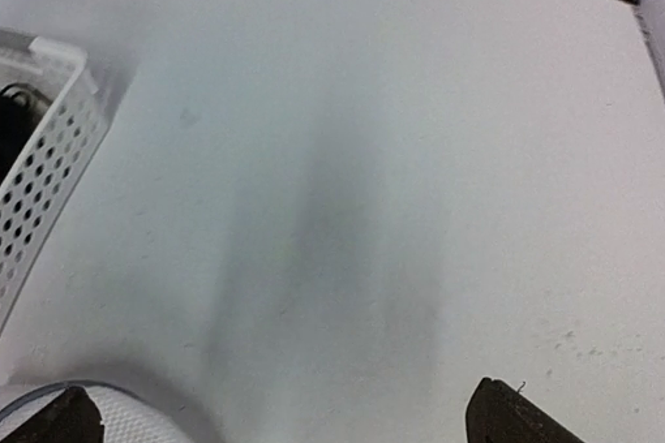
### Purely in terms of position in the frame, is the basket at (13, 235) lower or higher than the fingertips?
Higher.

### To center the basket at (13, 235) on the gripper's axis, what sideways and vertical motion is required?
Left 19.2 cm, then down 6.3 cm.

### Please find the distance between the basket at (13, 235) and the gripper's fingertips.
26.6 cm.

